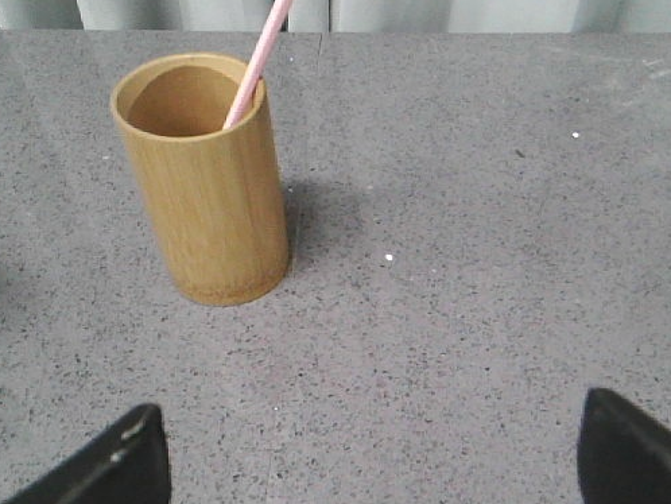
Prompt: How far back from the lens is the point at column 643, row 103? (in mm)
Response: 555 mm

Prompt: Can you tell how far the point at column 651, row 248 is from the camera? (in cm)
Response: 43.7 cm

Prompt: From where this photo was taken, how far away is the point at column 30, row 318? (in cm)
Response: 41.0 cm

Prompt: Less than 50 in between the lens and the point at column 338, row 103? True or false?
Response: true

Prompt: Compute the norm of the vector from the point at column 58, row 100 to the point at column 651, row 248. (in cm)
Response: 47.8 cm

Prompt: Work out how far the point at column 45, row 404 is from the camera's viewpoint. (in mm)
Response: 368 mm

